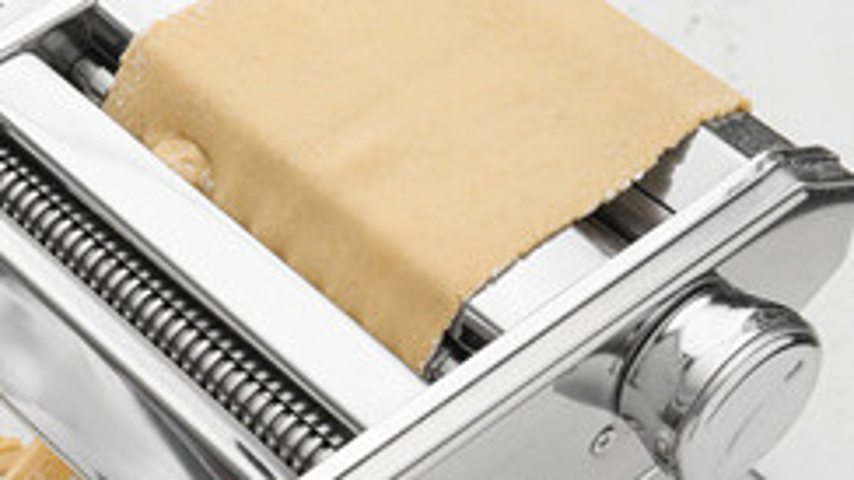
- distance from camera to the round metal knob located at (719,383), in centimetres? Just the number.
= 81.1
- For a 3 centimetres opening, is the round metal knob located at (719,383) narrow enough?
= No
